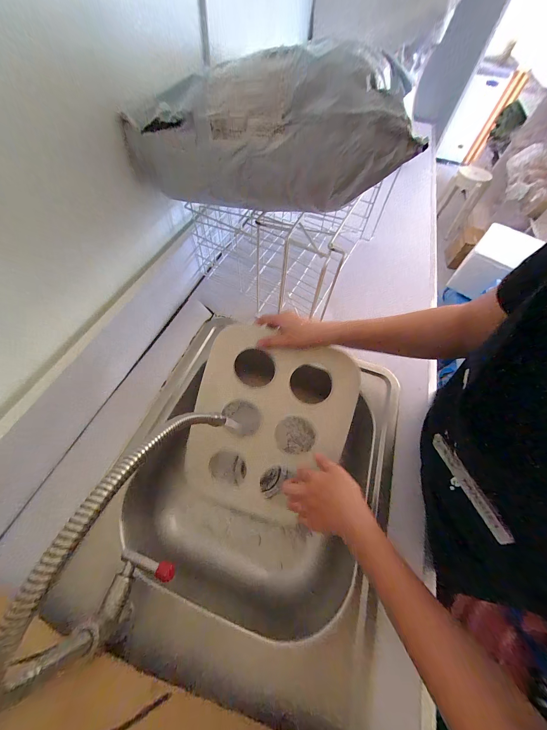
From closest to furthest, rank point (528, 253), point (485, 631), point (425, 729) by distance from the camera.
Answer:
point (485, 631) → point (425, 729) → point (528, 253)

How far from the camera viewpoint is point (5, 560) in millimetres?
318

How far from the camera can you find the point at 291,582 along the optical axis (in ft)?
1.39

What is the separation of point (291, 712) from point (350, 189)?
599 millimetres

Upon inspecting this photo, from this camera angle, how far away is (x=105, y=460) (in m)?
0.43

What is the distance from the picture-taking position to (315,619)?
383 mm

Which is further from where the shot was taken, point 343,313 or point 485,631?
point 343,313

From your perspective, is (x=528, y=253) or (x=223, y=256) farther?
(x=528, y=253)

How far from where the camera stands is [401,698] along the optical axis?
0.30 m

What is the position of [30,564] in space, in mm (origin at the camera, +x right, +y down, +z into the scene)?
(-325, 267, 331)

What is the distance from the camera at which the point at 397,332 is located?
0.39 meters

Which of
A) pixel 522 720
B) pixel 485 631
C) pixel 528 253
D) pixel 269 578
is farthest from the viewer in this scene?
pixel 528 253

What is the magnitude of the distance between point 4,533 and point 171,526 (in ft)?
0.71

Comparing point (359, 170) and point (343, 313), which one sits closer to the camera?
point (359, 170)

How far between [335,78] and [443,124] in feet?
5.65

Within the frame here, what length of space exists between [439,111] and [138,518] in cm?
194.8

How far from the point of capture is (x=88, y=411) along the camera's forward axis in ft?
1.36

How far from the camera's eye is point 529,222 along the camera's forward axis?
1456 millimetres

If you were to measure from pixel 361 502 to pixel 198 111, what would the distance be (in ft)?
1.80

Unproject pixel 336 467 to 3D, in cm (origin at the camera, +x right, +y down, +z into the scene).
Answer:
(9.6, 15.7, 38.1)

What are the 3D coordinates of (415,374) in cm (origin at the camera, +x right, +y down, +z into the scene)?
(29.1, 2.0, 51.0)

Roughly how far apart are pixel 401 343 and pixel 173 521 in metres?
0.49

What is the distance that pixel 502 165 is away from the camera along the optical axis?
1.89 meters
